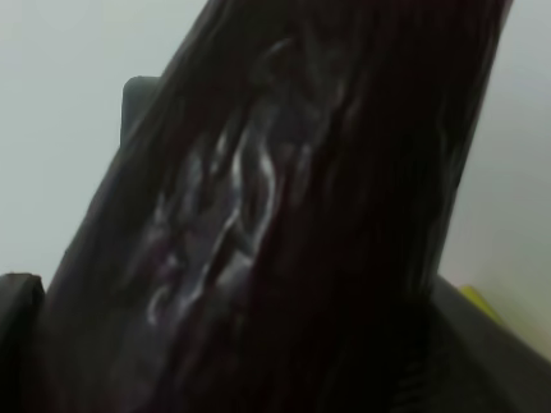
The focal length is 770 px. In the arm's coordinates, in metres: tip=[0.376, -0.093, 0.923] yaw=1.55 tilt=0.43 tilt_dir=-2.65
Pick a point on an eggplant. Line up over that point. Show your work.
Eggplant: at (249, 265)
Where the gripper would land: (212, 343)
Gap right in the picture ~ 0.011 m
Gap up in the picture ~ 0.019 m
Picture right, in the arm's axes = (cos(yaw), sin(yaw)) = (cos(1.55), sin(1.55)) = (0.021, 1.000)
Picture up, in the arm's axes = (-sin(yaw), cos(yaw)) = (-1.000, 0.021)
Move = gap right * picture right + gap up * picture up = 0.011 * (0.021, 1.000) + 0.019 * (-1.000, 0.021) = (-0.019, 0.011) m
Goal = tip + move = (0.376, -0.093) + (-0.019, 0.011) = (0.357, -0.082) m
Length of the move = sqrt((-0.019)**2 + 0.011**2) = 0.022 m
Lined up before the move (within 0.02 m)? 0.022 >= 0.02, so no
